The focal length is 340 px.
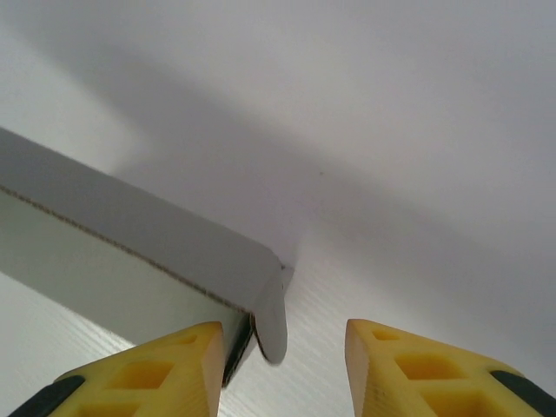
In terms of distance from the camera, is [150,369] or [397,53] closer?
[150,369]

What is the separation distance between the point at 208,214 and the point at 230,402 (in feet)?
0.388

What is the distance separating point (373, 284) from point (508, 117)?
145mm

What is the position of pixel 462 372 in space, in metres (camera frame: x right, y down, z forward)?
(0.035, 0.031, 0.064)

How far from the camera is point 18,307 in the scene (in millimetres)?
226

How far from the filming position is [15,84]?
0.848ft

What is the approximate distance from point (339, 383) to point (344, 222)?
0.098m

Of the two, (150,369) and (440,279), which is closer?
(150,369)

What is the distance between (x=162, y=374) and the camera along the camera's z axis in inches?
2.84

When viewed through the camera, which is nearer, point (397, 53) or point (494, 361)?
point (494, 361)

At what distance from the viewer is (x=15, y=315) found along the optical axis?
0.738 ft

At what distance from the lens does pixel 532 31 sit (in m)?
0.235

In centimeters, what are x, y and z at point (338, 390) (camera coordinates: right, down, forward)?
(3.5, 11.0, 20.2)

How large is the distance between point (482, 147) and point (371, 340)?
0.650ft

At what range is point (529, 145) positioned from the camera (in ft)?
0.724

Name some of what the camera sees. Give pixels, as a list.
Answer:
- paper box (131,235)

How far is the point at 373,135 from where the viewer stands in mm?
230

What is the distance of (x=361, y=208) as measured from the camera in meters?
0.222
